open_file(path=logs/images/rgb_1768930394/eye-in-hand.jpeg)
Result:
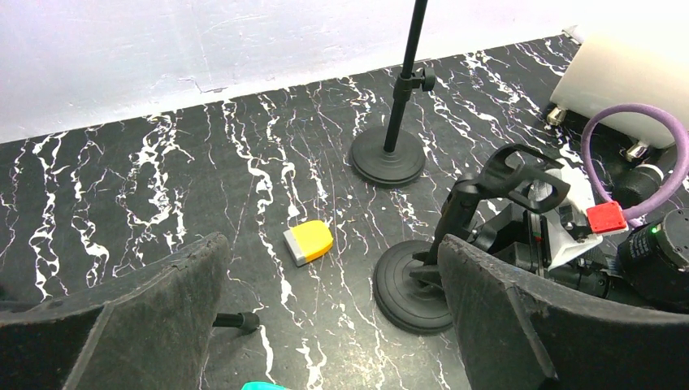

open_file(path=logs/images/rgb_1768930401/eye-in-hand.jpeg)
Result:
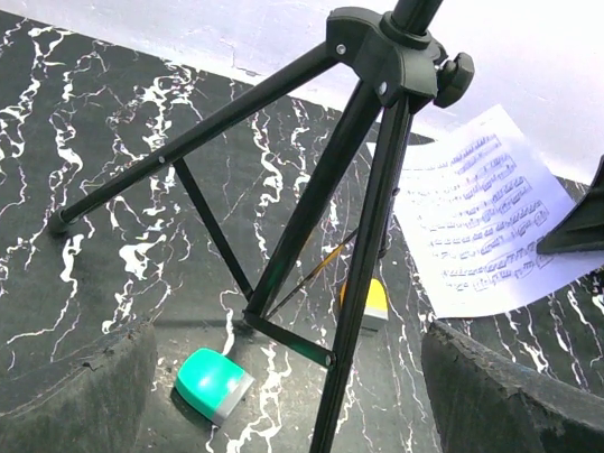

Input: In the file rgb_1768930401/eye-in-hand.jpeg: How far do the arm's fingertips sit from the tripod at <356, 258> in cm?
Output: 11.9 cm
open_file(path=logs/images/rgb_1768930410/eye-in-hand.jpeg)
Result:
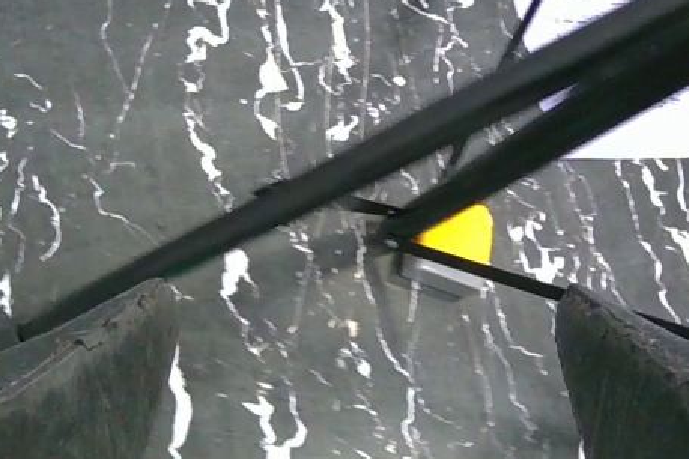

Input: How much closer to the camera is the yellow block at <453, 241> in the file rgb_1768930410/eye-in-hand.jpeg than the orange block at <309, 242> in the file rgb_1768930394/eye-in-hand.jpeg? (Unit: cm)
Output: 6.5 cm
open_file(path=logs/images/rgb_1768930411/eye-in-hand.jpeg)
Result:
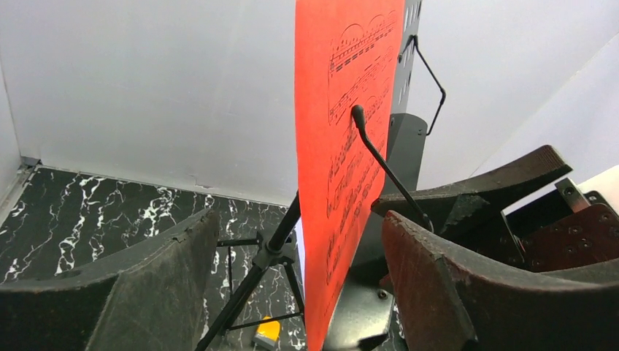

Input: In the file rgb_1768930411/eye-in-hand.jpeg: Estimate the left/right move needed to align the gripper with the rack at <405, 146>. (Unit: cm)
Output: right: 13.0 cm
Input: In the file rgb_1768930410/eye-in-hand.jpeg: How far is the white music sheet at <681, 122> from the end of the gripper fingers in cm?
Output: 42.5 cm
